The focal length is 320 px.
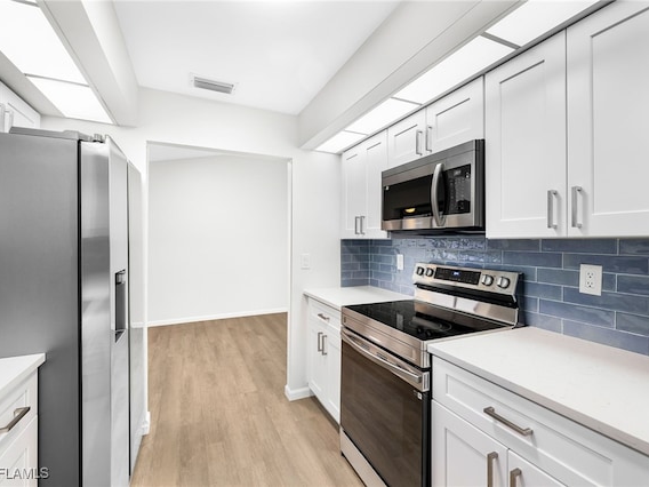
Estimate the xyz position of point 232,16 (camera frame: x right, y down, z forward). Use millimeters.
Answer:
(-466, -1157, 1676)

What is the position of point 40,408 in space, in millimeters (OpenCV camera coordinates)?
(-1091, 636, 1292)

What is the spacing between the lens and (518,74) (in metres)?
1.32

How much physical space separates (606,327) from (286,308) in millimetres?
5023

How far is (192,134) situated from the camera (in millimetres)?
2527

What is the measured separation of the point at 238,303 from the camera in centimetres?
559

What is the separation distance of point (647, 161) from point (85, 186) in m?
1.97

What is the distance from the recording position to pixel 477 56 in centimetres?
134

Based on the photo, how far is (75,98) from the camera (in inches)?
73.7

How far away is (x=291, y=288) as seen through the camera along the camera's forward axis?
283cm

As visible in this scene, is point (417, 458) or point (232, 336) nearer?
point (417, 458)

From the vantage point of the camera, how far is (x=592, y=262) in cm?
134

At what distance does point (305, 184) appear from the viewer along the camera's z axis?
9.44 ft

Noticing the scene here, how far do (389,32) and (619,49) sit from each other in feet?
3.27

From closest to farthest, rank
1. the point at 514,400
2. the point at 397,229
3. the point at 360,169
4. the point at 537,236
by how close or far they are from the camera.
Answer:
the point at 514,400 → the point at 537,236 → the point at 397,229 → the point at 360,169

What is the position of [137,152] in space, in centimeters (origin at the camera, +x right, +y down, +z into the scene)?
(-133, -65, 237)

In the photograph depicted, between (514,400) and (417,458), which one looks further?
(417,458)

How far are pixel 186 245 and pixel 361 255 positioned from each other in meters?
3.32

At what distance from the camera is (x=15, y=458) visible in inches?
44.3

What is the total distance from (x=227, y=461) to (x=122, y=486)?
1.93ft

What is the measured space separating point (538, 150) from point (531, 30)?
0.43m

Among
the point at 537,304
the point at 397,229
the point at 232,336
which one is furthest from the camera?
the point at 232,336

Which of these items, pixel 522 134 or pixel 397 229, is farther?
pixel 397 229
